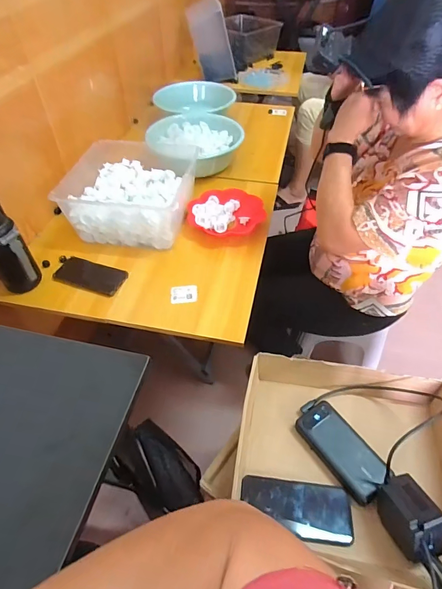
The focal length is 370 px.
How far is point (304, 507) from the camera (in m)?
0.545
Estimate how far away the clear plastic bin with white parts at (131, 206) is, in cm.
98.7
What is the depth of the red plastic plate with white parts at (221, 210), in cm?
98.8
